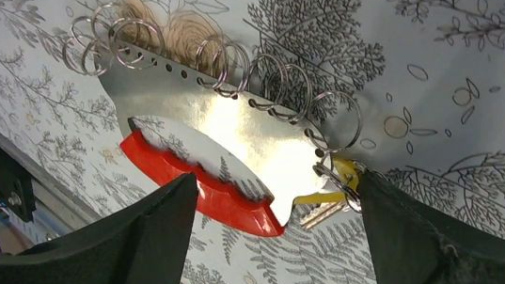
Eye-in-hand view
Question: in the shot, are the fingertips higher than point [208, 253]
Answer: Yes.

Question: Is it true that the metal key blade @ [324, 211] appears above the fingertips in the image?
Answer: No.

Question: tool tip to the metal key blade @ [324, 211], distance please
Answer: The gap is 34 mm.

